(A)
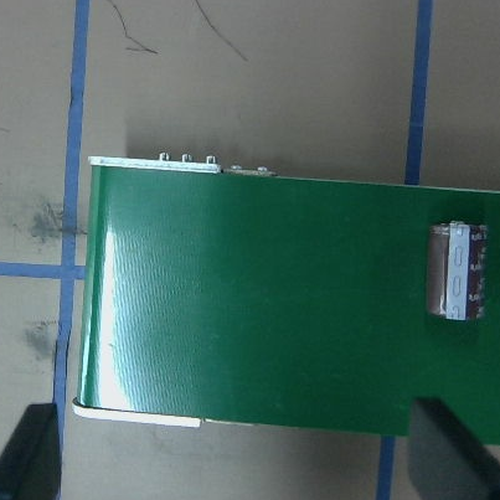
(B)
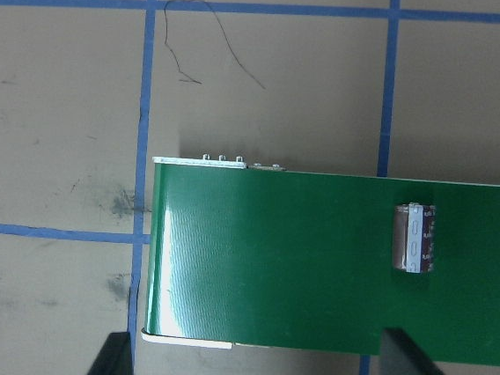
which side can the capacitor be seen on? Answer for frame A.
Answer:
Right.
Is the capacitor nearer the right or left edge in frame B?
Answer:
Right.
